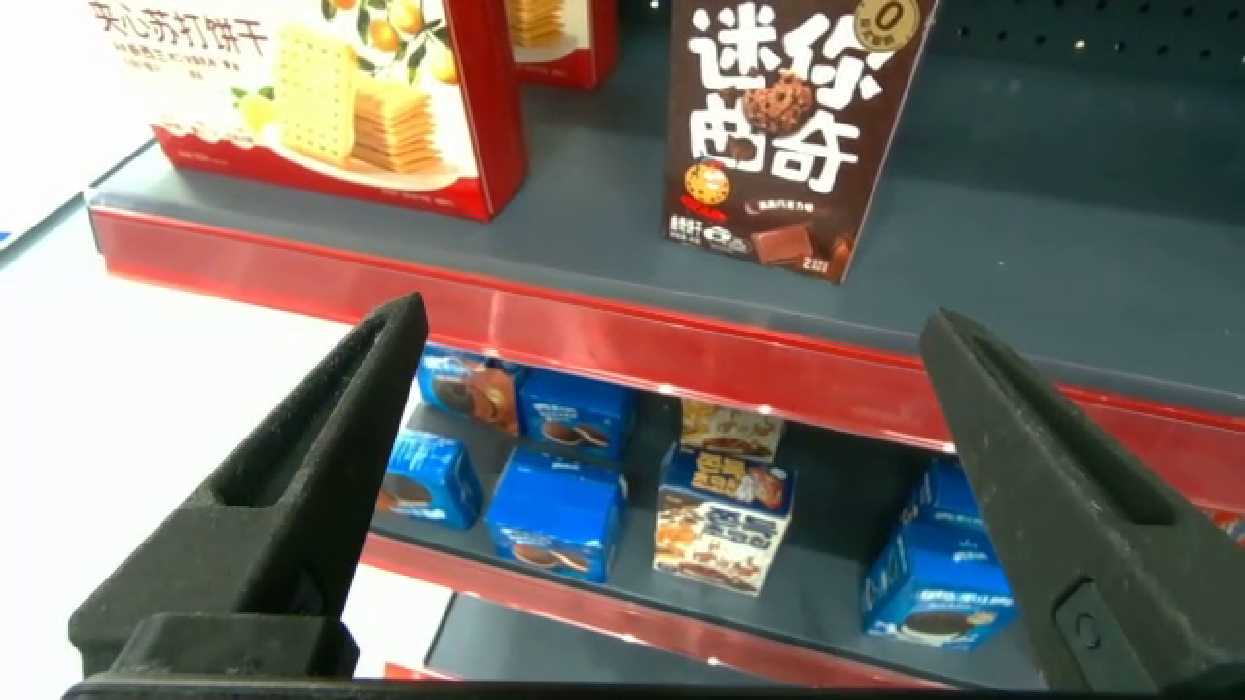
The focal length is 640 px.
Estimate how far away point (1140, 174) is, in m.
0.346
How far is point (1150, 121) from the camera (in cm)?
38.1
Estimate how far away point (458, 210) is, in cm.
30.9
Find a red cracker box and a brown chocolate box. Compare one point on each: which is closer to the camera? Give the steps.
Red cracker box: at (331, 96), depth ≈ 28.1 cm
Brown chocolate box: at (792, 69), depth ≈ 22.5 cm
Depths: 22.5 < 28.1
Closer to the camera: brown chocolate box
